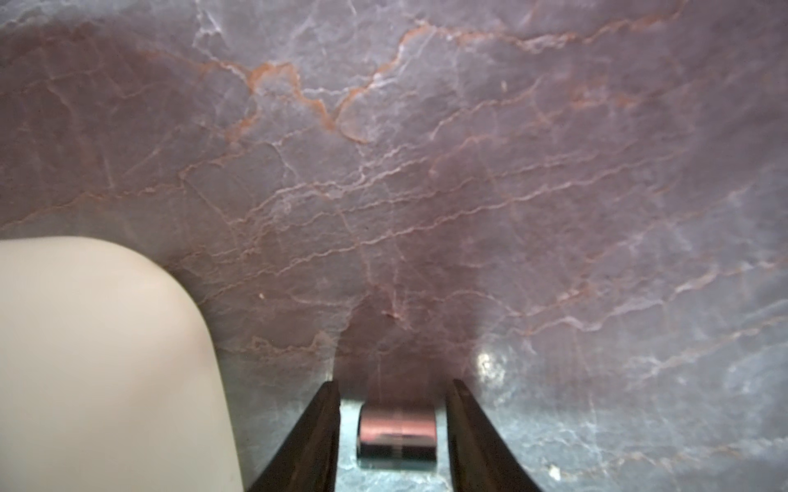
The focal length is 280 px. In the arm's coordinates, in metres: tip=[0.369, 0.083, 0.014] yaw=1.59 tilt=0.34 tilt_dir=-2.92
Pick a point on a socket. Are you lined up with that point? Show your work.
Socket: at (397, 433)
Where the gripper would land: (390, 398)
Gap right in the picture ≈ 0.003 m
Gap up in the picture ≈ -0.004 m
Picture right, in the arm's axes = (cos(yaw), sin(yaw)) = (cos(1.59), sin(1.59)) = (-0.019, 1.000)
Picture up, in the arm's axes = (-sin(yaw), cos(yaw)) = (-1.000, -0.019)
Move = gap right × picture right + gap up × picture up = 0.003 × (-0.019, 1.000) + (-0.004) × (-1.000, -0.019) = (0.004, 0.003) m
Target = tip + move = (0.369, 0.083) + (0.004, 0.003) = (0.373, 0.086) m
Distance to move = √(0.004² + 0.003²) = 0.005 m
Lined up (within 0.02 m)? 0.005 < 0.02, so yes
